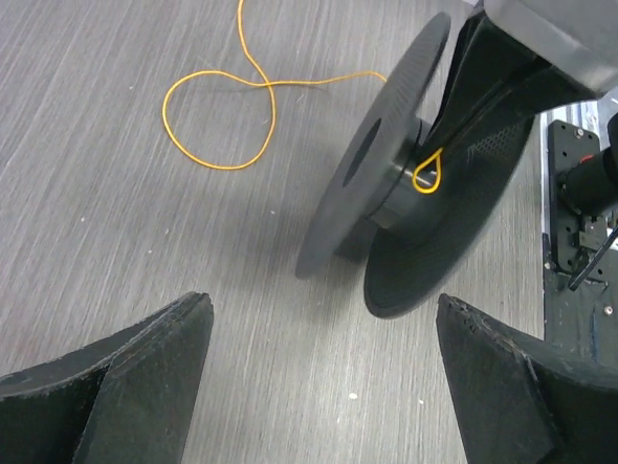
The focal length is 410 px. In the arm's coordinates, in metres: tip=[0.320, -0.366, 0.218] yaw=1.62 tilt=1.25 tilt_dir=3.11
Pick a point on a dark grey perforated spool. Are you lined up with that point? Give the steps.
Dark grey perforated spool: pixel (405, 271)
Spot straight below the gripper: (268, 363)
Gap right in the image ≈ 0.079 m
Gap up in the image ≈ 0.051 m
Image right, in the arm's axes = (cos(yaw), sin(yaw)) = (cos(1.62), sin(1.62)) = (-0.049, 0.999)
Image up, in the arm's axes = (-sin(yaw), cos(yaw)) = (-0.999, -0.049)
Move = gap right × image right + gap up × image up = 0.079 × (-0.049, 0.999) + 0.051 × (-0.999, -0.049) = (-0.055, 0.076) m
New position = tip + move = (0.320, -0.366) + (-0.055, 0.076) = (0.265, -0.290) m
Distance to move = √((-0.055)² + 0.076²) = 0.094 m
Lined up (within 0.02 m)? 0.094 ≥ 0.02, so no
